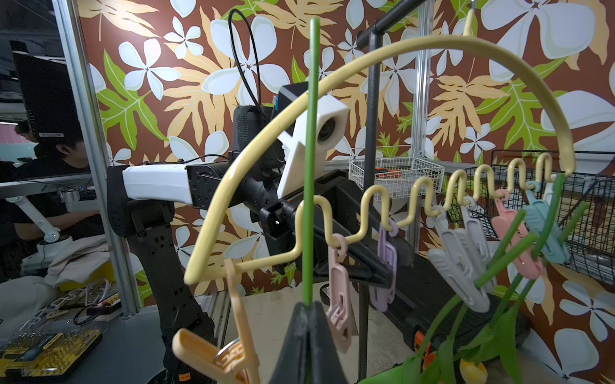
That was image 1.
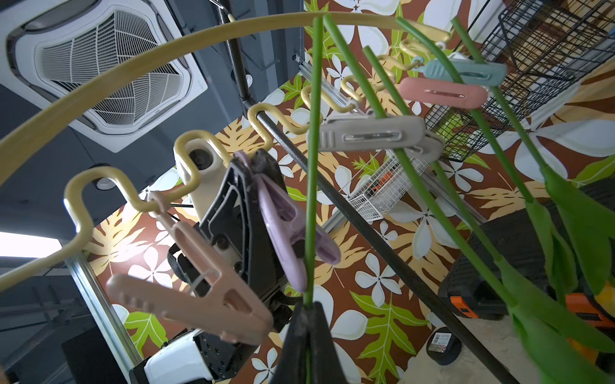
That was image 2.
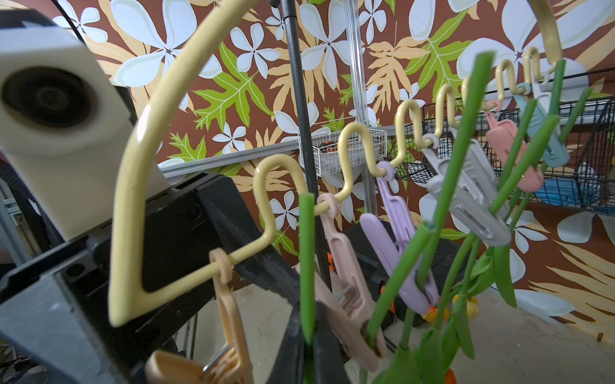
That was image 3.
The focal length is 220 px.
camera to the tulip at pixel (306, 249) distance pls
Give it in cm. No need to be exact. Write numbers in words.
Seven centimetres.
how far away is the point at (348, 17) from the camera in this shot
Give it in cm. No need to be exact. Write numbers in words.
Seventy-five centimetres.
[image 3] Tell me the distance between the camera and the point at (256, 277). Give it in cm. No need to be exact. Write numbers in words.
Eleven centimetres.
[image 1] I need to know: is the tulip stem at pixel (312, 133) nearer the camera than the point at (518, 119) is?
Yes.
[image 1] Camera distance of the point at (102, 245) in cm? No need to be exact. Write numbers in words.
Eighty-one centimetres.
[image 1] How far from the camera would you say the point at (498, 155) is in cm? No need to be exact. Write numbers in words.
Fifty-five centimetres.
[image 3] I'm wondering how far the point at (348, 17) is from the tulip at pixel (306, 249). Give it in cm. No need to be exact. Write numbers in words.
Ninety-one centimetres.
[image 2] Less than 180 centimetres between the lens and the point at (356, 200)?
Yes.
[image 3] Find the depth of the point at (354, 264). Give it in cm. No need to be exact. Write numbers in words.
Eleven centimetres.
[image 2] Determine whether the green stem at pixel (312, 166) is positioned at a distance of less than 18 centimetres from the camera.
Yes.
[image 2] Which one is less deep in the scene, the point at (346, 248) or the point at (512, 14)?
The point at (512, 14).
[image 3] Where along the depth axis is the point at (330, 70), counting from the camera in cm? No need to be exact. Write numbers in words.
Seventy-eight centimetres.
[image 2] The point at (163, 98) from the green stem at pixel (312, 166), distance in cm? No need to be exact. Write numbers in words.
Two hundred twelve centimetres.
